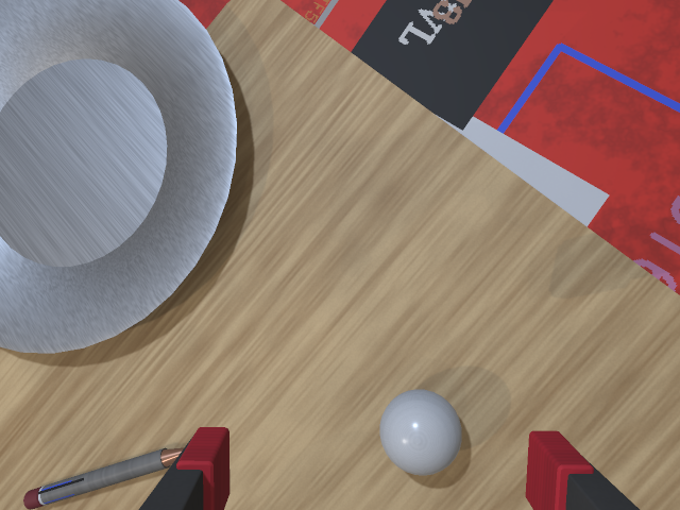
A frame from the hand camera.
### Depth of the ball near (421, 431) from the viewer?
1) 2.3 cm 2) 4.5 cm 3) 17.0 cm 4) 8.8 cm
3

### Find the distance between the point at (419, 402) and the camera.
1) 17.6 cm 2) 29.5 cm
1

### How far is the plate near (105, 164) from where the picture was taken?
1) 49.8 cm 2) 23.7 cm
2

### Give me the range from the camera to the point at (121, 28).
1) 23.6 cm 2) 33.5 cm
1

